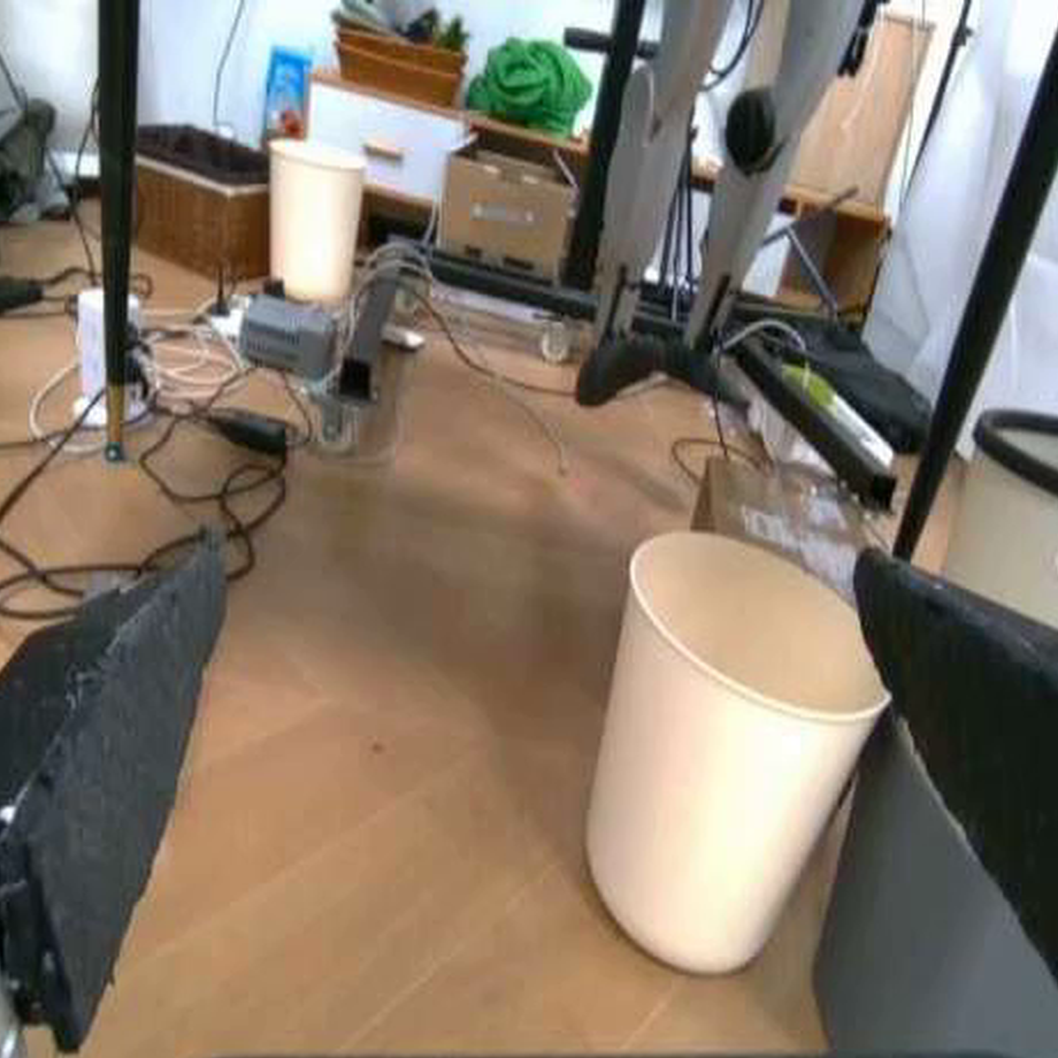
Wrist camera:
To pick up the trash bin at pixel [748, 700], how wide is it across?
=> ~0.6 feet.
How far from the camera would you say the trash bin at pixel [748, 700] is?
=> ~1.8 feet.
